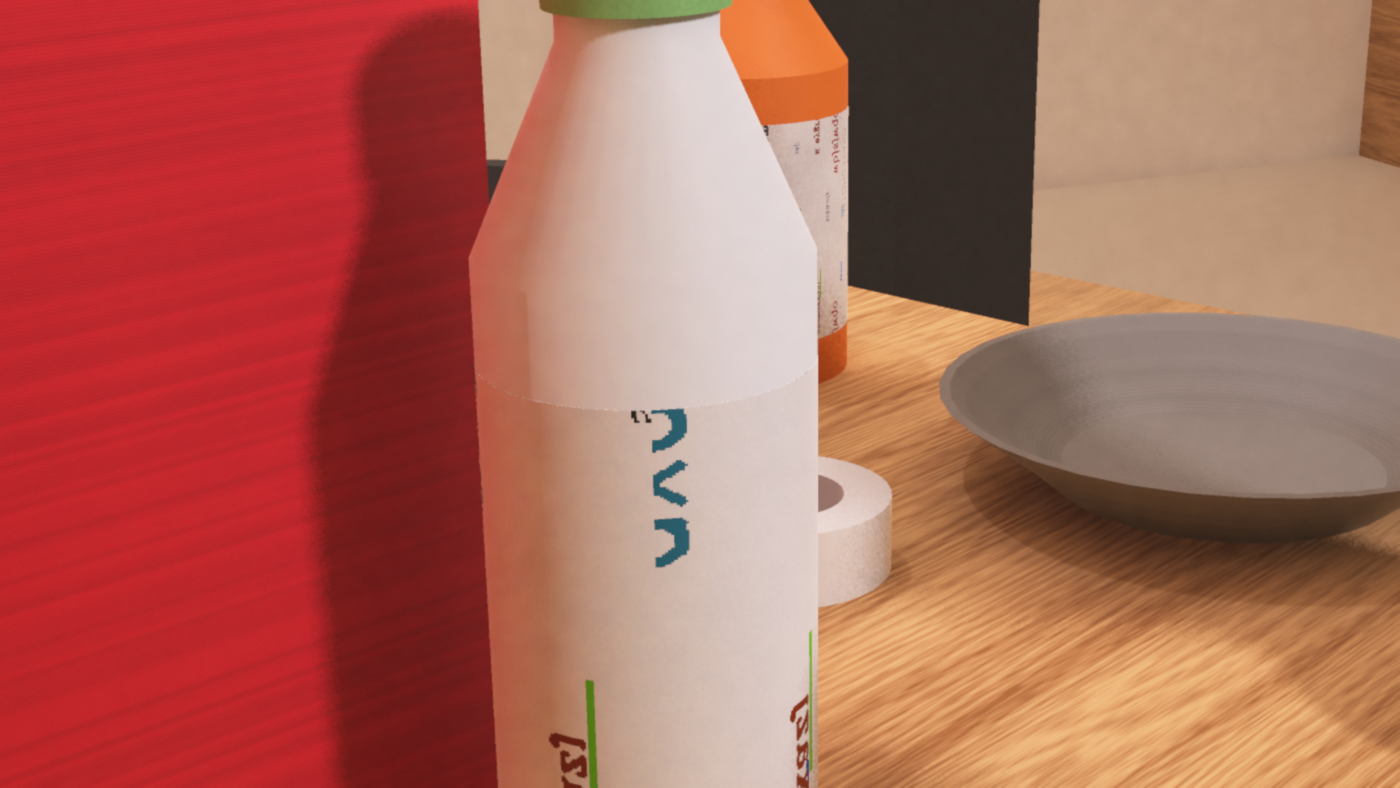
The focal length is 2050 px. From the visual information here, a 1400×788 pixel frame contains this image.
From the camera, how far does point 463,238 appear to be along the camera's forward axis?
1.184ft

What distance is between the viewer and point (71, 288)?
313 mm

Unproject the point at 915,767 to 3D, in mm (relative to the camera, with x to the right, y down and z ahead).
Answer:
(44, 75, 414)

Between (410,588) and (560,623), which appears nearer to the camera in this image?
(560,623)

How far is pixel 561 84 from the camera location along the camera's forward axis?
0.31 m

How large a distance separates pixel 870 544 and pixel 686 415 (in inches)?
7.43

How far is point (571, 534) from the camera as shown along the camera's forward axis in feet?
1.05

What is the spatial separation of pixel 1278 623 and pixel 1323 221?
4.16 metres

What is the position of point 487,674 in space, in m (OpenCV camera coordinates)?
(-0.040, 0.053, 0.388)

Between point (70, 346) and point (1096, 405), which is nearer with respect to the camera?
point (70, 346)

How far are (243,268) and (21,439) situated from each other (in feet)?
0.15

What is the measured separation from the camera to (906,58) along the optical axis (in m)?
1.70

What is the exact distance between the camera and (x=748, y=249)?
0.31 metres

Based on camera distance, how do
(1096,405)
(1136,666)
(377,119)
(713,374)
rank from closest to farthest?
(713,374) < (377,119) < (1136,666) < (1096,405)

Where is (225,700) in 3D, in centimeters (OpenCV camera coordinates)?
(-8.1, 5.2, 34.9)

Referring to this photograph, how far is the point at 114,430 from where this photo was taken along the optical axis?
32.3cm

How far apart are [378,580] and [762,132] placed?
109 mm

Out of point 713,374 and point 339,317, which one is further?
point 339,317

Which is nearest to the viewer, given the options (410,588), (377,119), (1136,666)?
(377,119)

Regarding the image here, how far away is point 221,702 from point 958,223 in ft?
4.92

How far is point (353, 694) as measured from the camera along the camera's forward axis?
36.7 cm

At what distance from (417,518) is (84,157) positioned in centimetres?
9.3

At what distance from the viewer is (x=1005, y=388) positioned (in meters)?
0.59
